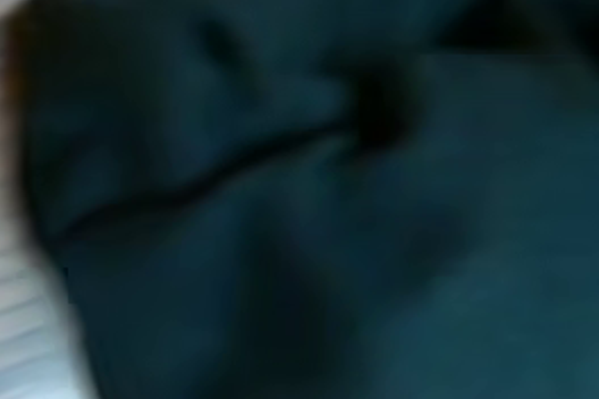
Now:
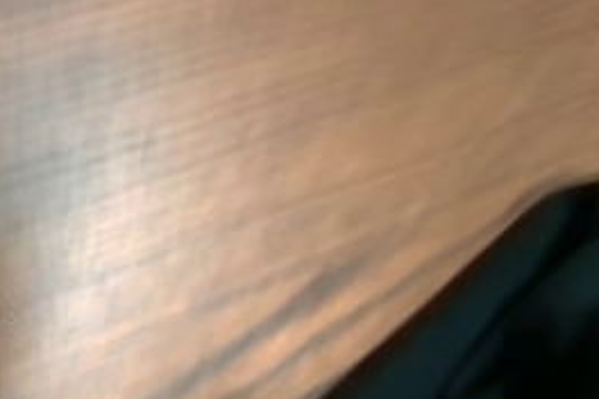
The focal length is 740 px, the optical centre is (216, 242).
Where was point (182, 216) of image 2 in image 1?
out of view
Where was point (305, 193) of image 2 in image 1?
out of view
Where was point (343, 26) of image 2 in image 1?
out of view
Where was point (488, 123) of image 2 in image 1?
out of view
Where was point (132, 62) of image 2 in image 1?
out of view
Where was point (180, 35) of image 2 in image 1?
out of view
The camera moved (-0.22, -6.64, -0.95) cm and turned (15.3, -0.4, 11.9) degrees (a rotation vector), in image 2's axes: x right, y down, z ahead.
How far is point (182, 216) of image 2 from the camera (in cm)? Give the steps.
In image 1: out of view, so can't triangulate
Depth ≈ 17.6 cm
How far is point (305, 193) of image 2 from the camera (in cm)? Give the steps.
In image 1: out of view, so can't triangulate
Depth ≈ 18.6 cm
